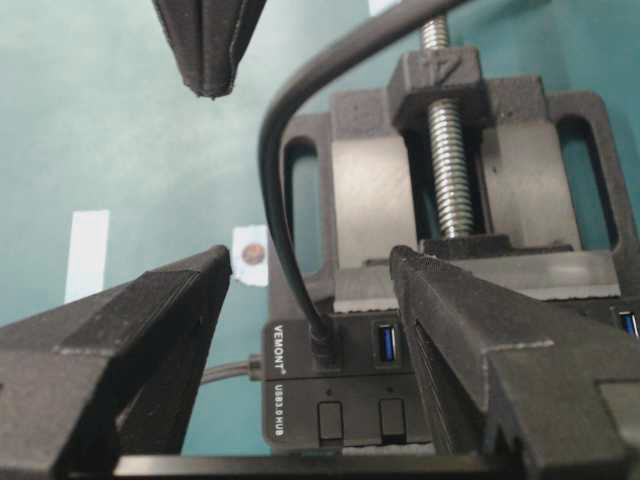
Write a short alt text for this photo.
Gripper over a USB hub held in a vise
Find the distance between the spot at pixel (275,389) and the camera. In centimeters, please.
It's about 22.3 centimeters away.
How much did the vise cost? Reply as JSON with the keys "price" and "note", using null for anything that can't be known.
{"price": null, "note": "The photo doesn't show what the vise cost."}
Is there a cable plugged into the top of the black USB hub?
Yes, there is.
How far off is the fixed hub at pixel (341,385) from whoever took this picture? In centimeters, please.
About 22.1 centimeters from the camera.
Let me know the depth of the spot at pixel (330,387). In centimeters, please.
Estimated at 22.1 centimeters.
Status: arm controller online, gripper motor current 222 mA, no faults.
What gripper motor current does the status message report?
222 mA
